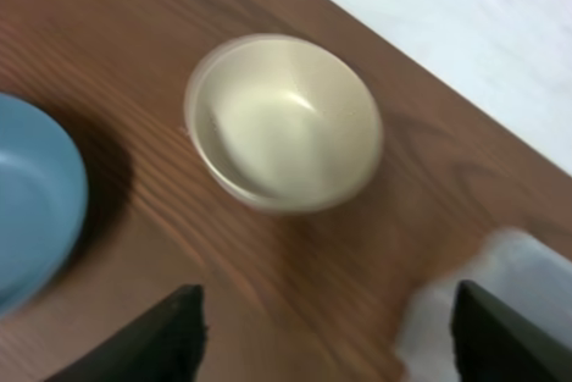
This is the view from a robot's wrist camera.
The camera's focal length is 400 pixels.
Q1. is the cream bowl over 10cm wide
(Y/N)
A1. Y

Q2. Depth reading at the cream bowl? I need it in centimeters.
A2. Around 41cm.

